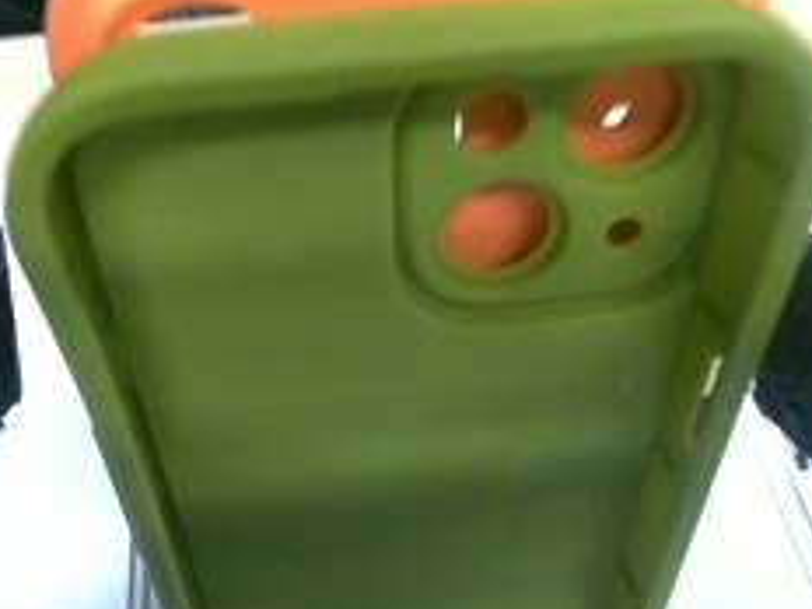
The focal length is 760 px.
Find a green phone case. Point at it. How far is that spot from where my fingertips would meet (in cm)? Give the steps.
Where the fingertips would meet: at (383, 257), depth ≈ 11.4 cm
Green phone case: at (418, 365), depth ≈ 9.0 cm
Forward = object depth − fingertip depth = 9.0 − 11.4 = -2.4 cm
Right of the fingertips ≈ 0.2 cm
Down from the fingertips ≈ 1.1 cm
Distance = √(forward² + right² + down²) = √((-2.4)² + 0.2² + 1.1²) = 2.6 cm
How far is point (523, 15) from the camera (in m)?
0.067
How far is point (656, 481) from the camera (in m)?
0.101
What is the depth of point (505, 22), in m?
0.065
